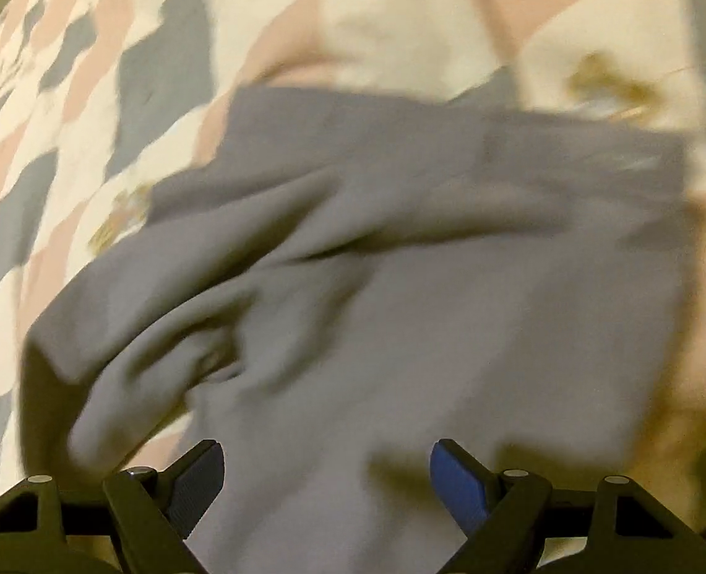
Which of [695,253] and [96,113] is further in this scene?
[96,113]

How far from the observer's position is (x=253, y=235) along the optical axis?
230 millimetres

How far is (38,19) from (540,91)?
0.81 m

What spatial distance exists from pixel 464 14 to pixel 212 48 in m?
0.21

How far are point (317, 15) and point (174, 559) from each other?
309mm

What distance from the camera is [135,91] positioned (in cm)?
38.1

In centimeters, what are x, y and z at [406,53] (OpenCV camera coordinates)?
(3.3, -14.2, 25.5)

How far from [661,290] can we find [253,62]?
0.30 m

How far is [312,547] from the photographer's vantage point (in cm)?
21.3

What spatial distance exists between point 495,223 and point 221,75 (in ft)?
0.85

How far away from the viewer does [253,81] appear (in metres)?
0.32

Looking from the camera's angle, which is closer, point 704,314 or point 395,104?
point 704,314

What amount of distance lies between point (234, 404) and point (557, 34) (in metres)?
0.26

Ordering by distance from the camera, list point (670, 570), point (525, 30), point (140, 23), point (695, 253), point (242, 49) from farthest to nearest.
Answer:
point (140, 23) > point (242, 49) > point (525, 30) > point (695, 253) > point (670, 570)

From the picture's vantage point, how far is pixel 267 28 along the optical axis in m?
0.30

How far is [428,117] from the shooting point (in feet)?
0.79

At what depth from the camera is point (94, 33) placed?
1.486 feet

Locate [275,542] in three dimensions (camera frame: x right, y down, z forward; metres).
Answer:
(-0.041, 0.136, 0.219)

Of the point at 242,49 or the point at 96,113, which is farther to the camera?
the point at 96,113

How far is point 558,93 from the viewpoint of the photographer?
215mm

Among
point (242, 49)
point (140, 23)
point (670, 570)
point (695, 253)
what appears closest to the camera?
point (670, 570)

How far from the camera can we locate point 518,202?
0.20 metres

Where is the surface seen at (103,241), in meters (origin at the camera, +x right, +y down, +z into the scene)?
(-0.204, -0.043, 0.342)
